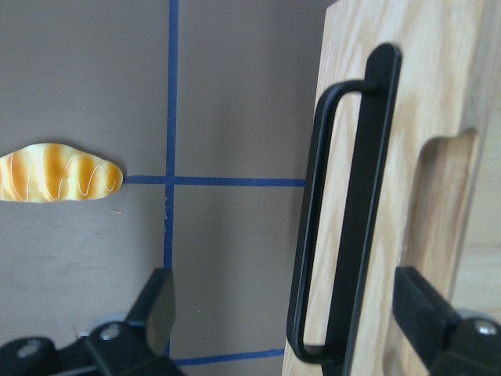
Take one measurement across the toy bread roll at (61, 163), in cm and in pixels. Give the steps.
Real span ≈ 5.1 cm
Endpoints: (61, 144), (61, 200)
Span in the image = 200 - 144 = 56 px
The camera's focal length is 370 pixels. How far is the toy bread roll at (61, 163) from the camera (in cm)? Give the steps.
Depth = focal length * real span / span in the image = 370 * 5.1 / 56 = 33.7 cm
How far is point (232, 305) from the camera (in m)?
0.425
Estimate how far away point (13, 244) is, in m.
0.355
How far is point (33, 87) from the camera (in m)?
0.336
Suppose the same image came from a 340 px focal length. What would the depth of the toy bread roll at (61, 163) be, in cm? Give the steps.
Depth = focal length * real span / span in the image = 340 * 5.1 / 56 = 31.0 cm
